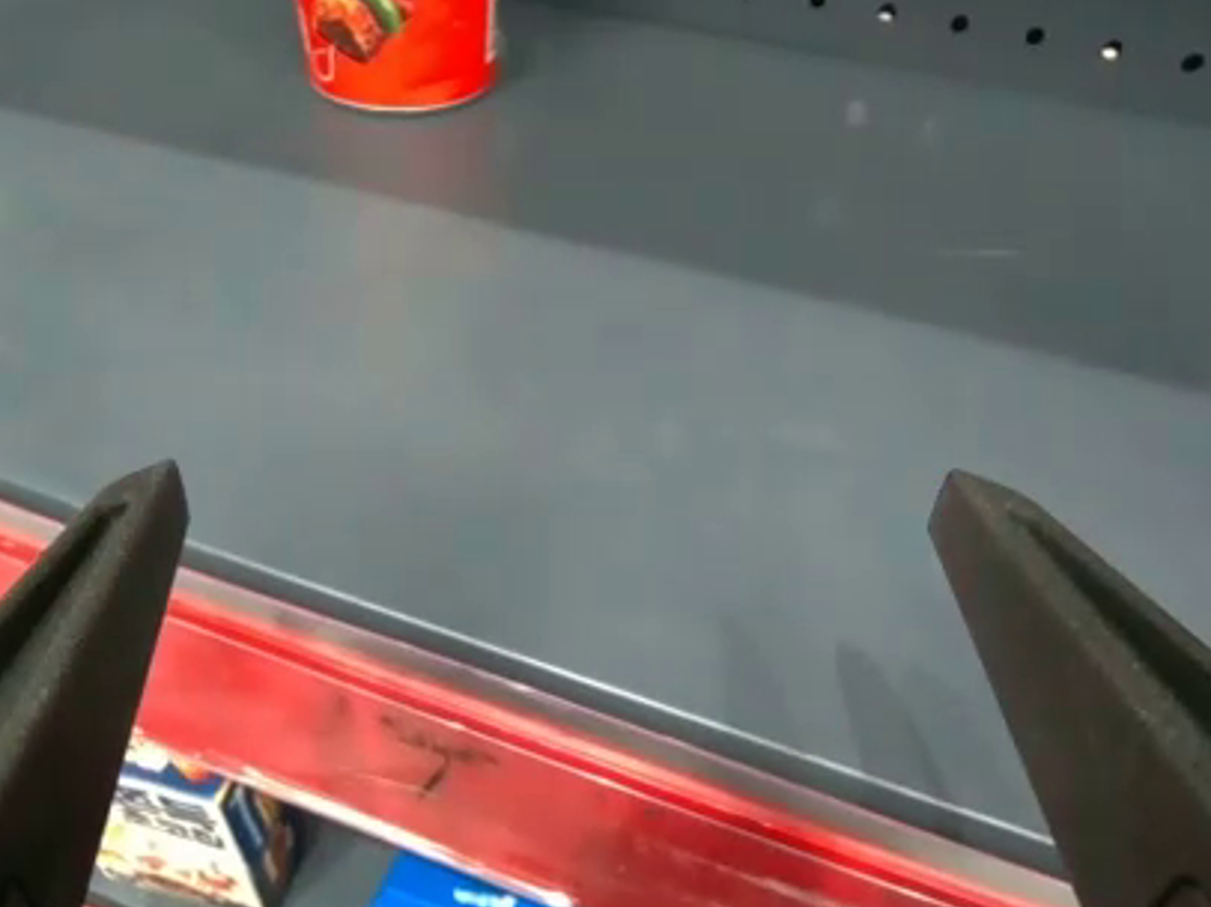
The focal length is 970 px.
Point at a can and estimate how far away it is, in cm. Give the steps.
Location: (398, 46)
Edges: (305, 52), (496, 52)
Apparent size = 496 - 305 = 191 px
Real size ≈ 6.0 cm
Distance from the camera = focal length * real size / apparent size = 970 * 6.0 / 191 = 30.5 cm
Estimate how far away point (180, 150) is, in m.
0.277
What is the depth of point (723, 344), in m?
0.226
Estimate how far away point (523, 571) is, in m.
0.187
